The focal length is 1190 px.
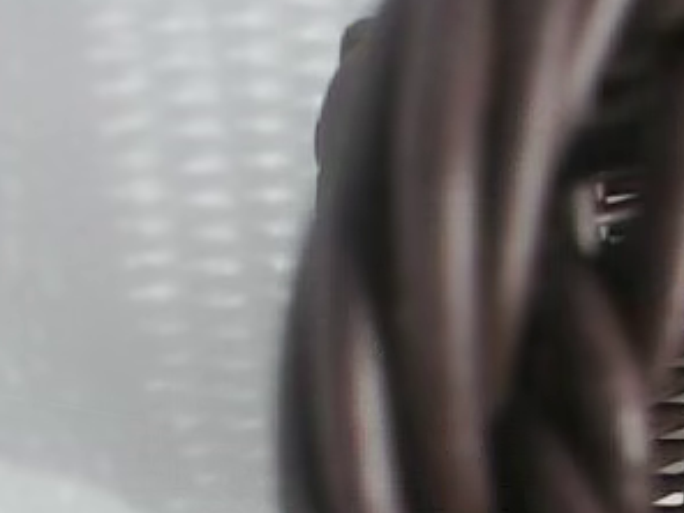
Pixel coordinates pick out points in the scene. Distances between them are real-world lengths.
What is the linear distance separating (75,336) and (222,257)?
0.027 meters

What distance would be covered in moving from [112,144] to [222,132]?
0.057 feet

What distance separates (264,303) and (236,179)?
0.022 metres

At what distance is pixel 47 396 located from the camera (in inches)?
7.70

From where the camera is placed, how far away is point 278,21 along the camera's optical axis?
0.193 m

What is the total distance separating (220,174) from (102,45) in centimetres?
2.7

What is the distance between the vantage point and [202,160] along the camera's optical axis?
0.194 meters

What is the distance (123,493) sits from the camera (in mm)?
204

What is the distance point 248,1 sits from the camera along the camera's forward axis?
19.1cm

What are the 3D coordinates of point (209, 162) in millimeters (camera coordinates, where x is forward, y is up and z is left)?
(195, 15, 21)

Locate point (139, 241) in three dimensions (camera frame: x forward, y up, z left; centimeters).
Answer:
(19.4, 0.2, 3.2)

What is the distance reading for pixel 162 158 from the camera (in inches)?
7.58

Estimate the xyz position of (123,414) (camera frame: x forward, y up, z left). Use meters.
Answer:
(0.200, -0.026, 0.036)

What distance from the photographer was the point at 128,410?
0.200m

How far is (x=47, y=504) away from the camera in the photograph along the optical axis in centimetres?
20.1

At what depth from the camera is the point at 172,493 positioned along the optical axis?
207mm

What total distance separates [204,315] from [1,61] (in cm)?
5.0
